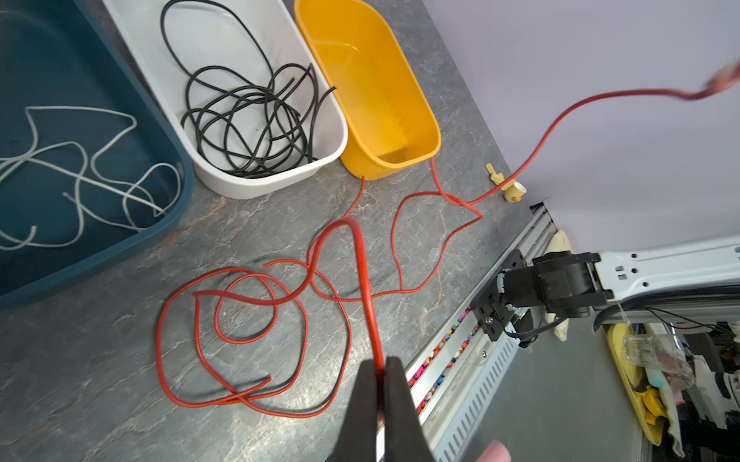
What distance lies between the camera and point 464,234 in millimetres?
467

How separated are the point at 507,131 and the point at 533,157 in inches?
3.59

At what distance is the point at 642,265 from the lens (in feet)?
1.07

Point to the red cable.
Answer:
[366, 280]

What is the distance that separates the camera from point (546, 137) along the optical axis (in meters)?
0.60

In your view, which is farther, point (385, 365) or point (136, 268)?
point (136, 268)

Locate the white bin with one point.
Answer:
[256,188]

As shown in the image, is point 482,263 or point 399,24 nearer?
point 482,263

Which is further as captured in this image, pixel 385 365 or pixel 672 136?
pixel 672 136

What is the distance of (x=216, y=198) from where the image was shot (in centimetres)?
26.6

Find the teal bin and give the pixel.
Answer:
(100, 247)

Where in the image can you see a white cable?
(59, 111)

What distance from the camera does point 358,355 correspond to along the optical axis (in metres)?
0.30

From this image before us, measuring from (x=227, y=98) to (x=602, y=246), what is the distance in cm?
80.7

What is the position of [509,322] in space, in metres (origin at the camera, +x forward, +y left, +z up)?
(0.457, -0.237, -0.156)

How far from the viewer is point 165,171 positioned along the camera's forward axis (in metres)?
0.23

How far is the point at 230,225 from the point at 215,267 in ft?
0.14

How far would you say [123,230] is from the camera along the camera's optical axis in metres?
0.22

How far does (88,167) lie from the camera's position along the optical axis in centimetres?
21.5

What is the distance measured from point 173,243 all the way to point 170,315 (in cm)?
5.8

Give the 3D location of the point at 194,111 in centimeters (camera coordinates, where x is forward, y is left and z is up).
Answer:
(25.8, 17.9, 10.8)
